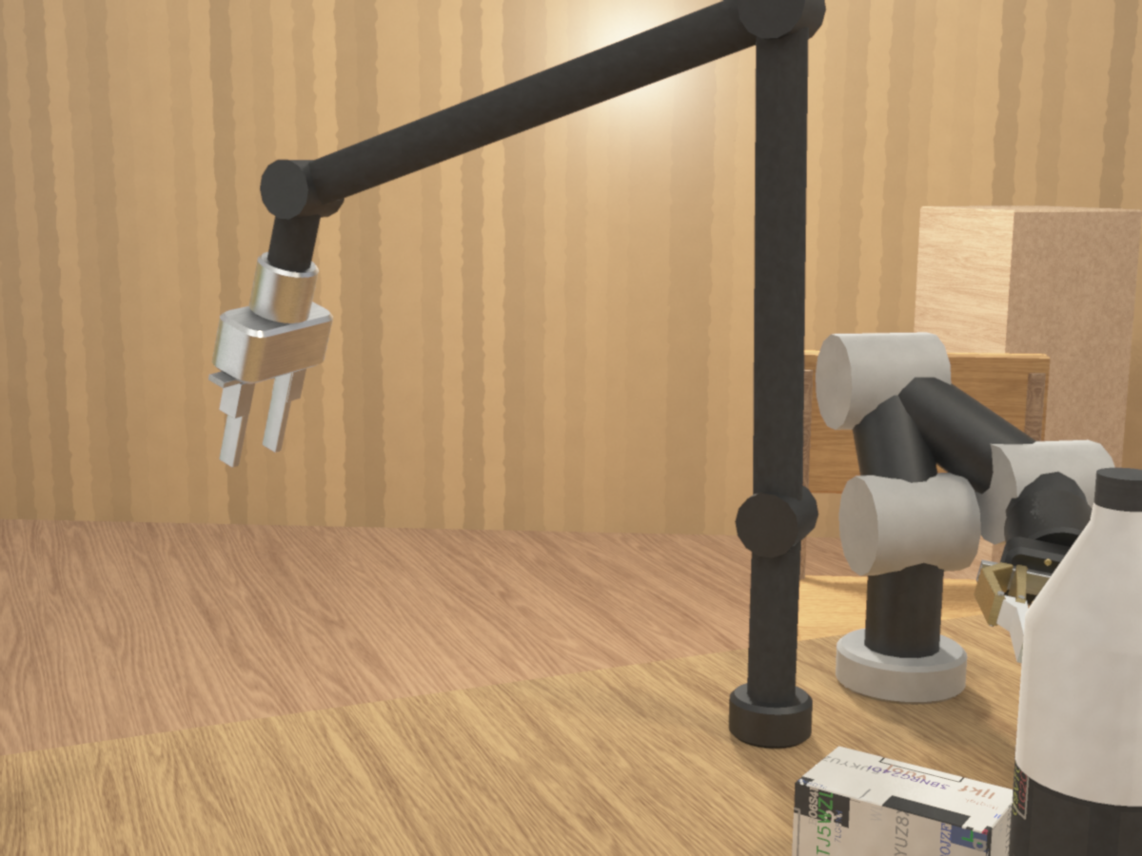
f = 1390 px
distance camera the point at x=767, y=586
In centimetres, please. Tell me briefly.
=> Estimated at 111 cm.
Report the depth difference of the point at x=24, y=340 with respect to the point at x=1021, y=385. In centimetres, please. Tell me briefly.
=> By about 216 cm.
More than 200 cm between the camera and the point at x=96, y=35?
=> yes
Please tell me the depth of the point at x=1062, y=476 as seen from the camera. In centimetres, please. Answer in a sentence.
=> It's about 118 cm away.
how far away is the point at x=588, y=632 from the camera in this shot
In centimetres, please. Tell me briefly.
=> 350 cm from the camera.
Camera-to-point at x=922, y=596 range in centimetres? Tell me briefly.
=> Depth: 122 cm.
